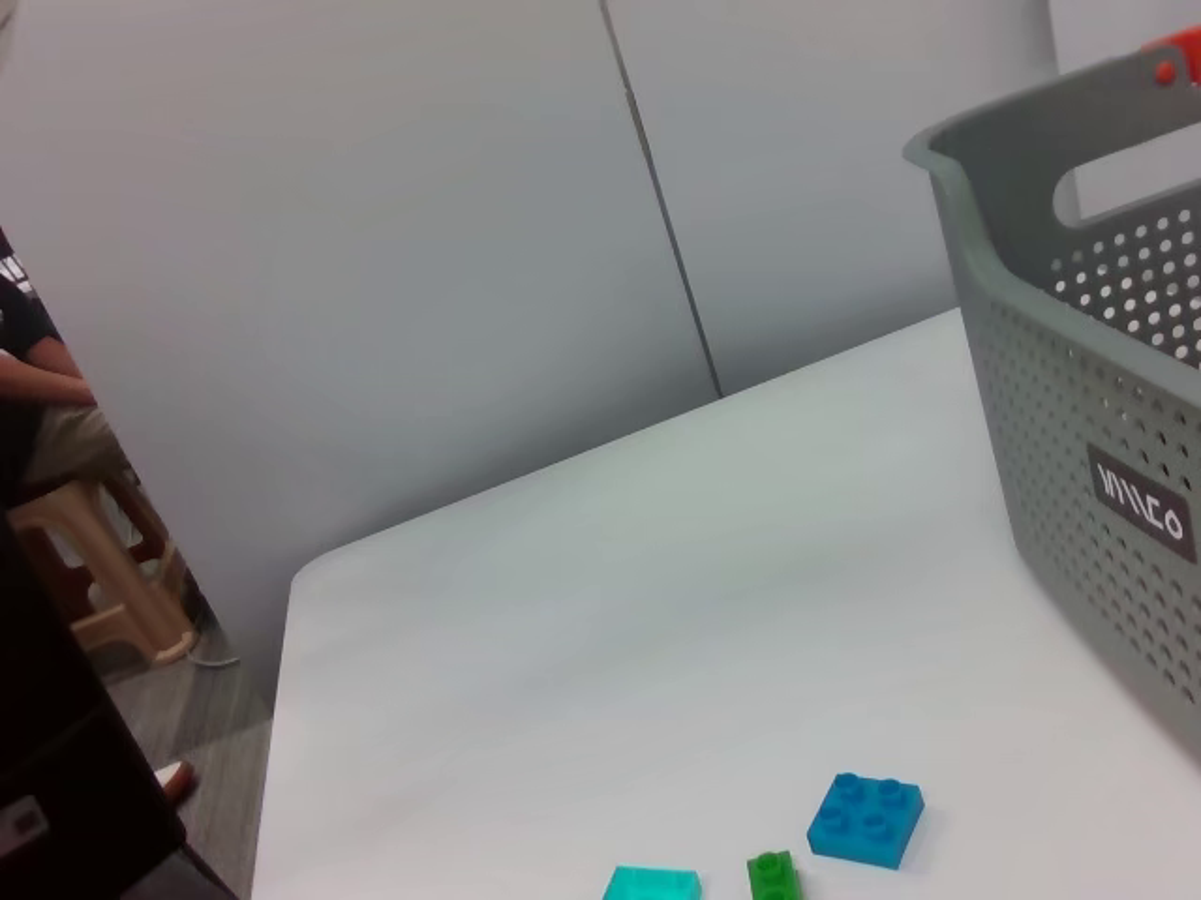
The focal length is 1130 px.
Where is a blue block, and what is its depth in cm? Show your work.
Pixel: (866, 824)
Edges: (820, 810), (912, 828)
Size in the image = √((912 − 820)² + (828 − 810)²) = 94 px
Physical size ≈ 3.3 cm
Distance from the camera = focal length × physical size / size in the image = 1130 × 3.3 / 94 = 39.7 cm
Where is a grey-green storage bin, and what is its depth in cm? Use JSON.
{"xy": [1036, 295], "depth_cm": 37.3}
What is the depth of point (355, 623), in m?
0.666
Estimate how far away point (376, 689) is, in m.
0.595
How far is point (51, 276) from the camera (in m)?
0.704
